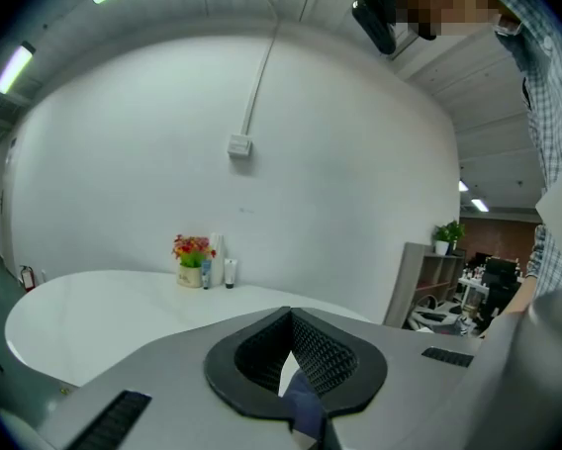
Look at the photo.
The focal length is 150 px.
Does the point at 375,170 appear closer to the camera than the point at 378,335 in this picture? Return a boolean. -> False
Can you tell how far the point at 346,290 is from the camera? -> Maybe 71.9 centimeters.
how far away is the point at 378,335 from the point at 375,170 -> Estimated: 87.5 centimeters.
